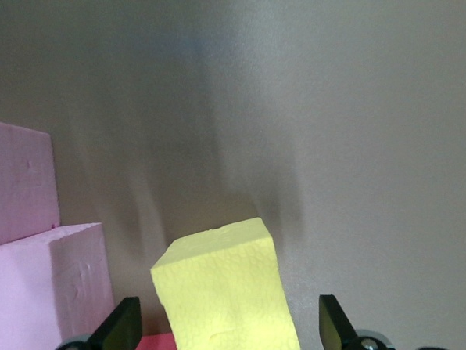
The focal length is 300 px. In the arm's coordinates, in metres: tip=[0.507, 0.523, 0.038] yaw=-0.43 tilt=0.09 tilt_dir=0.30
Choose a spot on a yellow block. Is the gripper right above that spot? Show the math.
Yellow block: pixel (225, 305)
Going straight down, the gripper lands at: (230, 299)
Error right in the image ≈ -0.002 m
Error up in the image ≈ 0.008 m
Image right, in the arm's axes = (cos(yaw), sin(yaw)) = (cos(-0.43), sin(-0.43)) = (0.909, -0.417)
Image up, in the arm's axes = (-sin(yaw), cos(yaw)) = (0.417, 0.909)
Move = error right × image right + error up × image up = -0.002 × (0.909, -0.417) + 0.008 × (0.417, 0.909) = (0.002, 0.008) m
New position = tip + move = (0.507, 0.523) + (0.002, 0.008) = (0.509, 0.531) m
Distance to move = √(0.002² + 0.008²) = 0.008 m
Lined up (within 0.02 m)? 0.008 < 0.02, so yes
